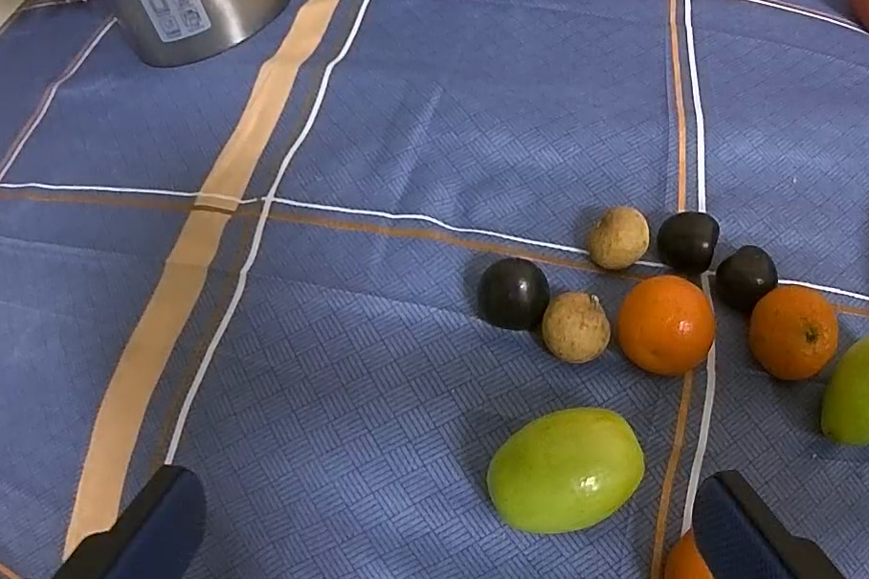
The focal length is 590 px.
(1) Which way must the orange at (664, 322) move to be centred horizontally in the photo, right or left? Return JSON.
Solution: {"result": "left"}
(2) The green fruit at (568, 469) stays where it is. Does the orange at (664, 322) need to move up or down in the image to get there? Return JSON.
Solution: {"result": "down"}
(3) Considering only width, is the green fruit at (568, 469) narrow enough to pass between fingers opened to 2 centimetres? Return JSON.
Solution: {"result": false}
